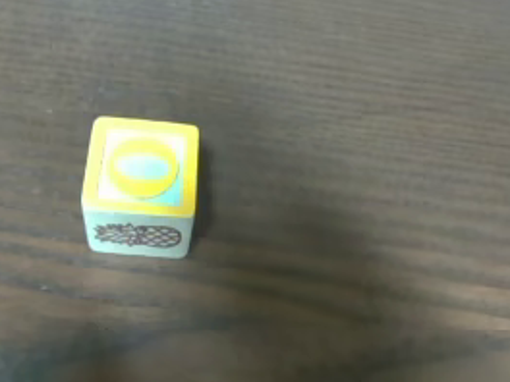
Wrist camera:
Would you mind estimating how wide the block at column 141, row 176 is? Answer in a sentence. To fit around the block at column 141, row 176, the fingers should spread 3.0 centimeters.
